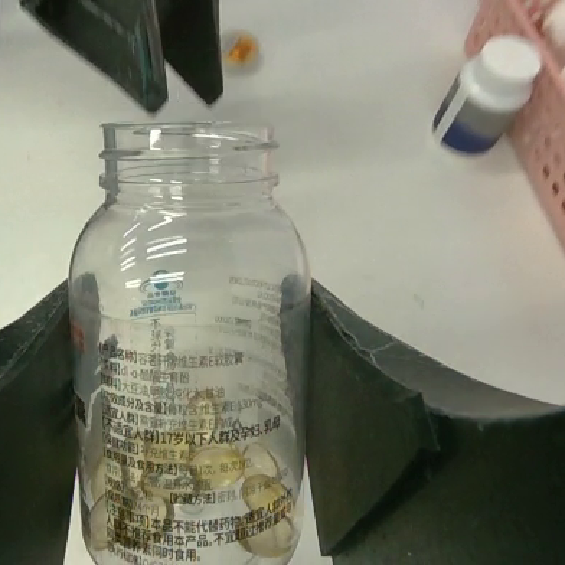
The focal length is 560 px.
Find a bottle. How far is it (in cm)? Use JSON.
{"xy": [189, 270], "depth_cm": 10.1}
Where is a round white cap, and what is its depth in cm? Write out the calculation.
Location: (509, 61)
Edges: (479, 59), (539, 69)
Span in pixels = √((539 - 479)² + (69 - 59)²) = 61 px
Actual span ≈ 3.8 cm
Distance = focal length × actual span / span in pixels = 560 × 3.8 / 61 = 34.9 cm
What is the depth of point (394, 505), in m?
0.072
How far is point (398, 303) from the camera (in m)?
0.387
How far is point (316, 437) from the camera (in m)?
0.115
